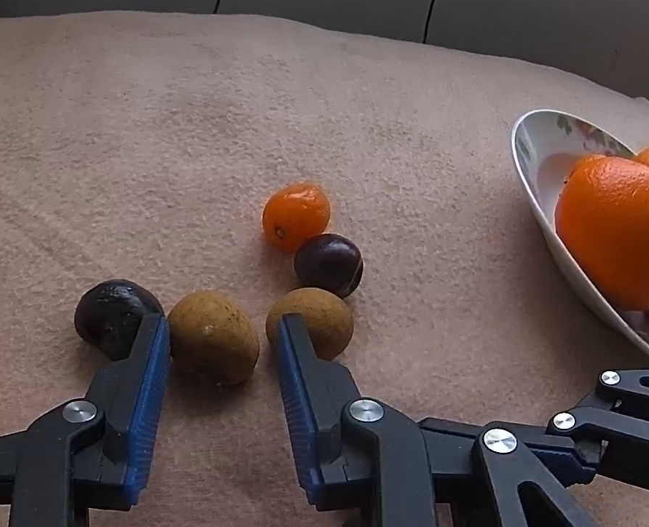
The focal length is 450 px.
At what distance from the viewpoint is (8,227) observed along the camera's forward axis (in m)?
0.137

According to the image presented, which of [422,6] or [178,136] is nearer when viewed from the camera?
[178,136]

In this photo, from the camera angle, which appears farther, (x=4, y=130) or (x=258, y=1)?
(x=258, y=1)

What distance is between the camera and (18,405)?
10.6cm

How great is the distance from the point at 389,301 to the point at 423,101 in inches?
6.03

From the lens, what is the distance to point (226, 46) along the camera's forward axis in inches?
9.56

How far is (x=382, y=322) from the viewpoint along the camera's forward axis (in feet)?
0.540

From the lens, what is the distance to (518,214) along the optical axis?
8.89 inches

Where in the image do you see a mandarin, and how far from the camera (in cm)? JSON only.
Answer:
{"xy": [297, 214], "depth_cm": 16.1}

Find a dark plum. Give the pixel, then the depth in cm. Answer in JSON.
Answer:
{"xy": [115, 314], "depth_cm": 11.7}

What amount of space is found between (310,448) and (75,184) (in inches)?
5.61

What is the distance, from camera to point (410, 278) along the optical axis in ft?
0.592

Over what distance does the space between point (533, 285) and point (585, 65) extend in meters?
0.580

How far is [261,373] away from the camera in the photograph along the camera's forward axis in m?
0.139

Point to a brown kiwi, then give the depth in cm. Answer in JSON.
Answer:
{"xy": [215, 336], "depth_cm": 12.0}

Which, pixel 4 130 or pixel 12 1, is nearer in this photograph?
pixel 4 130

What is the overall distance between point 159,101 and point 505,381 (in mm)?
203

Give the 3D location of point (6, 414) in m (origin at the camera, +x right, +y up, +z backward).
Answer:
(-0.090, -0.049, -0.102)

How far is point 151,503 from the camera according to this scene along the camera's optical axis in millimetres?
105

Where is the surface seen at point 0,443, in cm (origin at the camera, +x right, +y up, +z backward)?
(-5.9, -3.7, -6.4)

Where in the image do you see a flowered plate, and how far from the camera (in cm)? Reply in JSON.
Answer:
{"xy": [533, 157], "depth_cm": 22.6}
